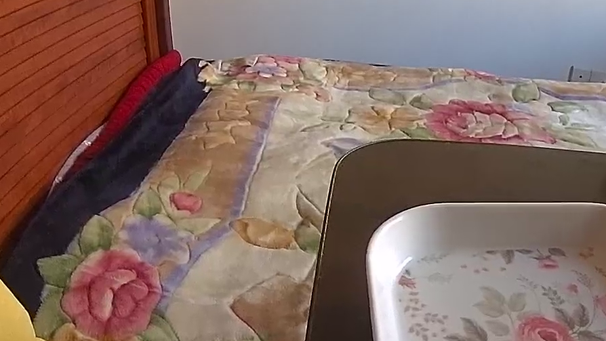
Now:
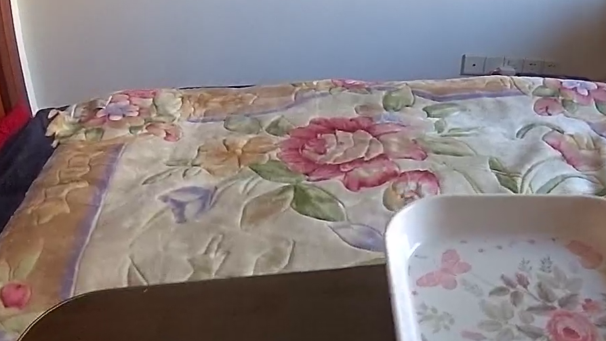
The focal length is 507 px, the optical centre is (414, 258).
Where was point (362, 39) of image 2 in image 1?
[479, 41]
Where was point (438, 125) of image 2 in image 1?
[562, 119]
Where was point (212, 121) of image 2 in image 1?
[357, 91]
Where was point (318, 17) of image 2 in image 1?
[441, 16]
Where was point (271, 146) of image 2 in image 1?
[417, 117]
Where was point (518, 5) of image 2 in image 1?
out of view
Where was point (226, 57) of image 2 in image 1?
[349, 43]
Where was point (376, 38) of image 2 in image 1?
[492, 41]
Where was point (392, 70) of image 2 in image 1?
[505, 73]
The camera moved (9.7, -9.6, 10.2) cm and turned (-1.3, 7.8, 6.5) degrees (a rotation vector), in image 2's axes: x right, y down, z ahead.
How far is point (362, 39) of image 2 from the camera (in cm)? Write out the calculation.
In image 1: (479, 41)
Lens distortion: too large to triangulate
Estimated depth: about 173.5 cm
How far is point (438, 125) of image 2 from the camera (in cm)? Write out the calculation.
In image 1: (562, 119)
Lens distortion: too large to triangulate
Estimated depth: about 100.0 cm
